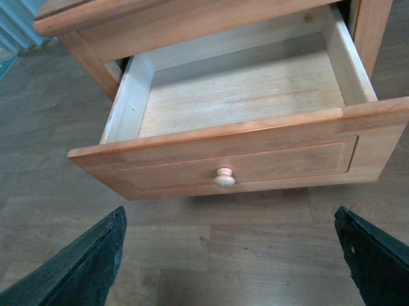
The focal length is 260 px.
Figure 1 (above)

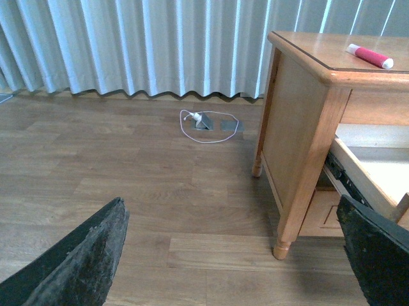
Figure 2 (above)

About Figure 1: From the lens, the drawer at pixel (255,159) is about 0.290 metres away.
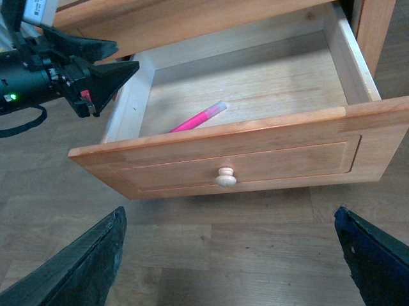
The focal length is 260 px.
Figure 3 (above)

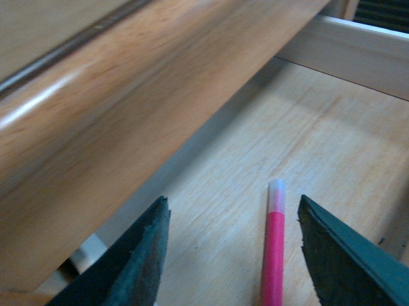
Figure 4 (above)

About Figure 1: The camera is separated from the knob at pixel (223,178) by 0.304 metres.
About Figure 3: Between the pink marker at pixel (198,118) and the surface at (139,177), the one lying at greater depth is the pink marker at pixel (198,118).
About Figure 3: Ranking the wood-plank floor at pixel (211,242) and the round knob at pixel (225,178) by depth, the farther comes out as the wood-plank floor.
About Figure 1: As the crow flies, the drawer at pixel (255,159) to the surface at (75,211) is 0.737 metres.
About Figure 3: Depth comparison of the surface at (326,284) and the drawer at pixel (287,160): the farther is the surface at (326,284).
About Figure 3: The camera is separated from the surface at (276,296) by 0.516 metres.
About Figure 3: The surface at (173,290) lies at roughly 0.591 metres from the camera.
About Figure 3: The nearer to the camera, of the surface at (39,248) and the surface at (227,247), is the surface at (227,247).
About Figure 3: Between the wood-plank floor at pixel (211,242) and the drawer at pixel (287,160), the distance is 0.398 metres.
